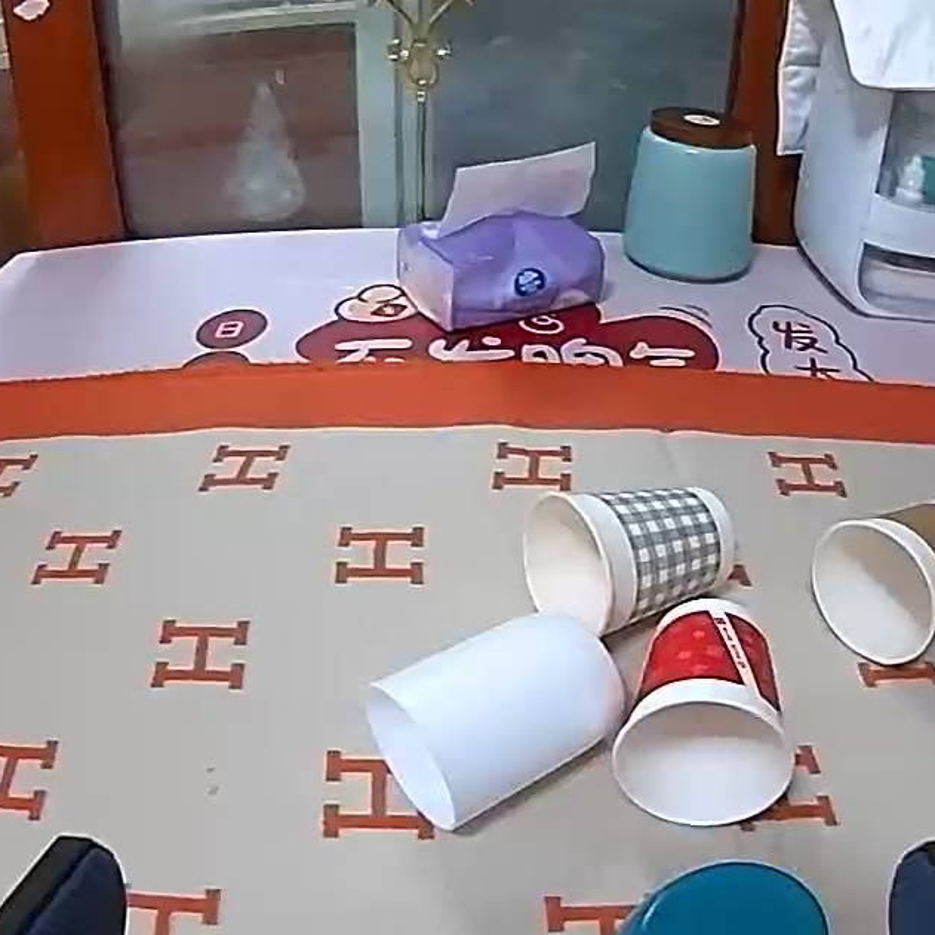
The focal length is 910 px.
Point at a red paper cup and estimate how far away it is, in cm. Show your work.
Pixel: (703, 752)
Edges: (669, 612), (717, 824)
Apparent size = sqrt((717 - 669)^2 + (824 - 612)^2) = 217 px
Actual size ≈ 9.1 cm
Depth = focal length * actual size / apparent size = 910 * 9.1 / 217 = 38.2 cm
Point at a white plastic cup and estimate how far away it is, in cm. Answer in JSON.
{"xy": [471, 725], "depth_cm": 33.7}
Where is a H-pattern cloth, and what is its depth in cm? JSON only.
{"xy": [110, 605], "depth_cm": 44.5}
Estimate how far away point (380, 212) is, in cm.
84.0
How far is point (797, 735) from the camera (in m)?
0.399
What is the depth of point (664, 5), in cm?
69.8
